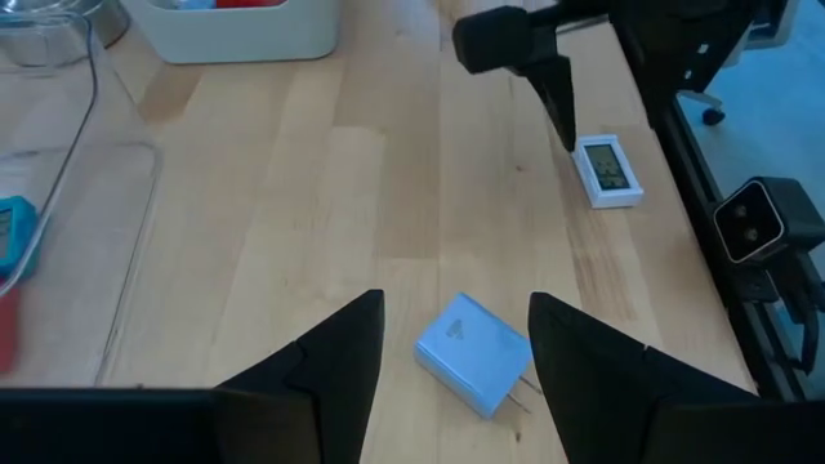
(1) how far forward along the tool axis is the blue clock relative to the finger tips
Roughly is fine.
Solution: 188 millimetres
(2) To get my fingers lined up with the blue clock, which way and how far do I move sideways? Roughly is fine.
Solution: left by 297 millimetres
